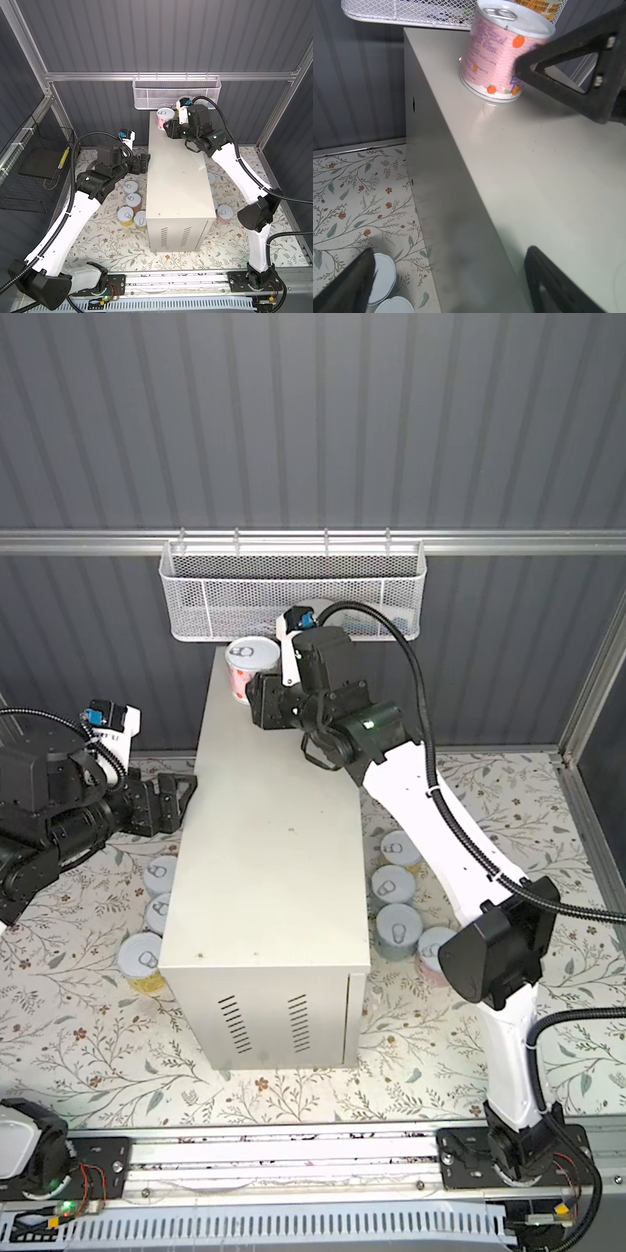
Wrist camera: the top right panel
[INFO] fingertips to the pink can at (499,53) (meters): 0.155
